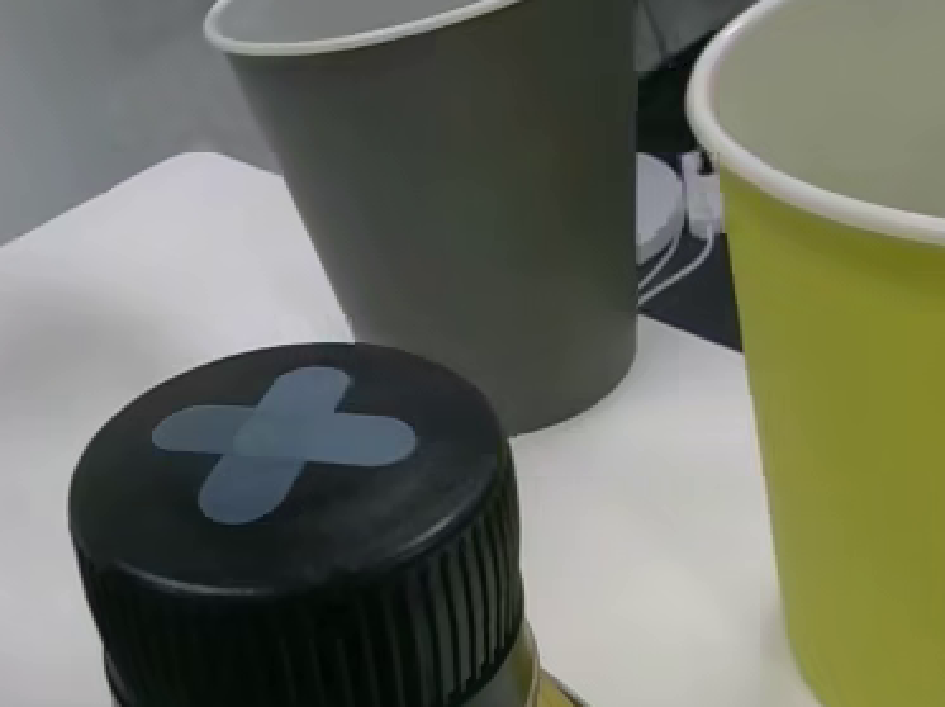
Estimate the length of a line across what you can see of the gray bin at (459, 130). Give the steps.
Physical size ≈ 17.2 cm
Edges: (273, 147), (633, 158)
Size in pixels = √((633 − 273)² + (158 − 147)²) = 360 px
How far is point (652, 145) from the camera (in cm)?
239.0
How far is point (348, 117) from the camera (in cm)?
42.3
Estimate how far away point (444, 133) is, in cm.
41.9
